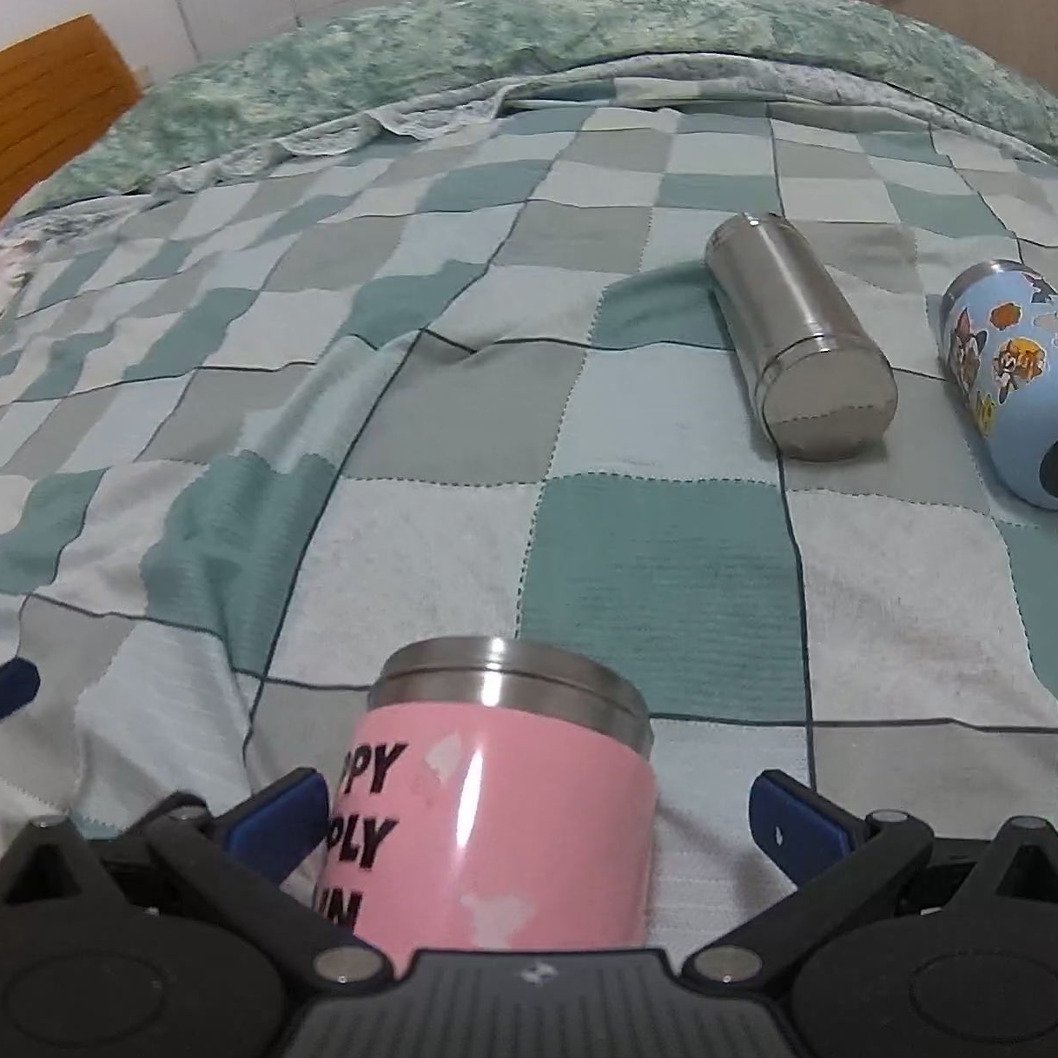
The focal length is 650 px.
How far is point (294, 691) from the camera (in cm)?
23.4
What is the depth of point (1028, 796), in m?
0.168
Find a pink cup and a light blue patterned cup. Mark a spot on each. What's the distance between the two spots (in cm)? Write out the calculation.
Pink cup: at (493, 816), depth ≈ 12.7 cm
Light blue patterned cup: at (1053, 412), depth ≈ 19.2 cm
Difference across the image ≈ 25.2 cm
Depth difference = 19.2 − 12.7 = 6.5 cm
Straight-line distance = √(difference across the image² + depth difference²) = √(25.2² + 6.5²) = 26.0 cm
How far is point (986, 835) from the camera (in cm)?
16.7
